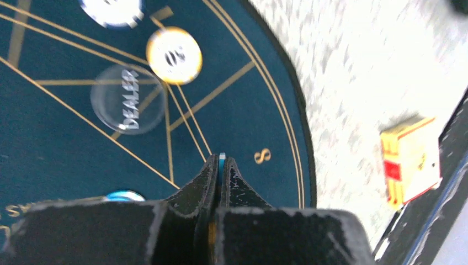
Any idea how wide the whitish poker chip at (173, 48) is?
4.1cm
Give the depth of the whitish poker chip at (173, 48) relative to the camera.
18.1cm
